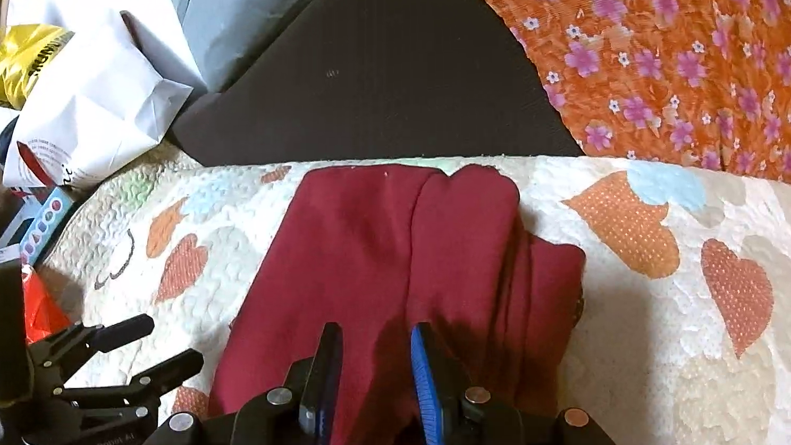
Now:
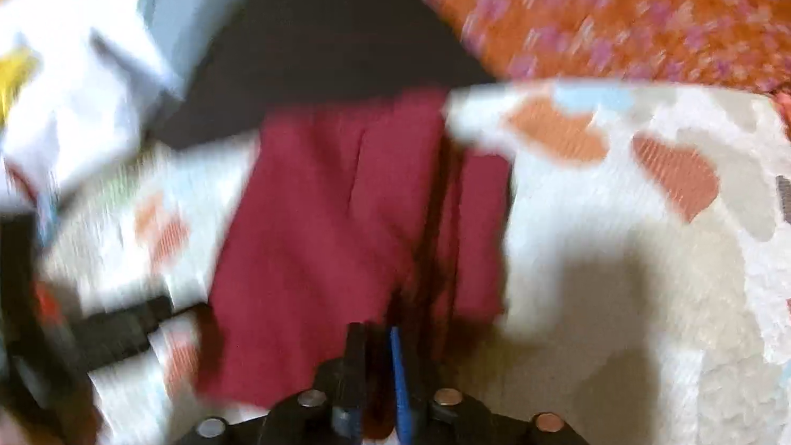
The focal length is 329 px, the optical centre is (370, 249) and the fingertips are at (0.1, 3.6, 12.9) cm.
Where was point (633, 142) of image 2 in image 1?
[701, 255]
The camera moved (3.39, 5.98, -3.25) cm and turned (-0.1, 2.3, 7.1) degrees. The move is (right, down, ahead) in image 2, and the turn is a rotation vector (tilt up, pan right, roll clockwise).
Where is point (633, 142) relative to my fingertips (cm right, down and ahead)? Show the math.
In image 1: (701, 255)
Lens distortion: too large to triangulate
Estimated depth ~ 19.9 cm
Right of the camera ~ 22.1 cm
Down from the camera ~ -9.0 cm
From the fingertips = (right, down, depth) - fingertips = (22.1, -9.0, 19.9) - (0.1, 3.6, 12.9) = (22.0, -12.6, 7.0) cm
Would closing now pinch that exact spot? no
